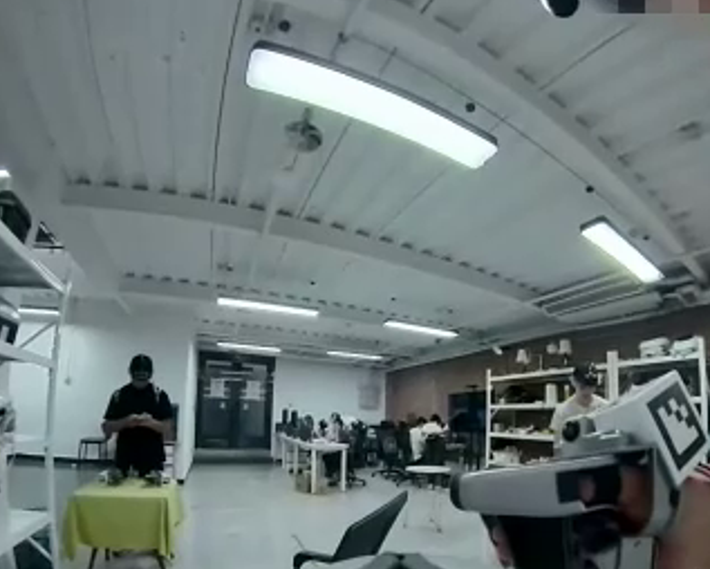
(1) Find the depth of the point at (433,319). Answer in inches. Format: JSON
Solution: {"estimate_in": 191.4}
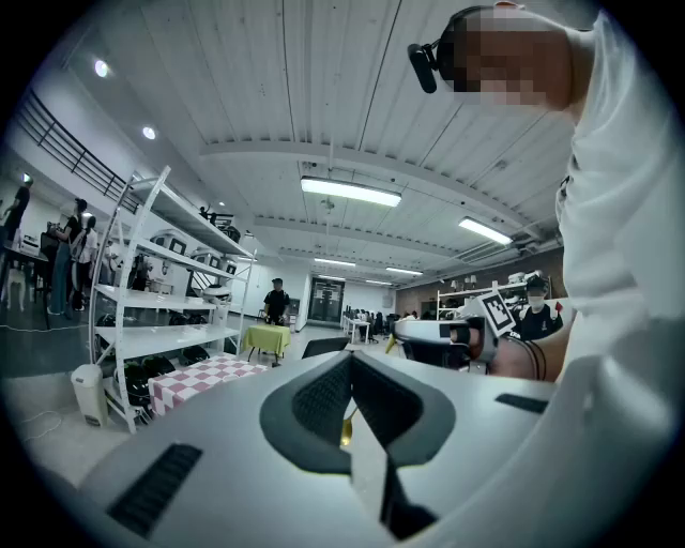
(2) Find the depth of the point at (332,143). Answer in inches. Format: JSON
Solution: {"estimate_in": 50.6}
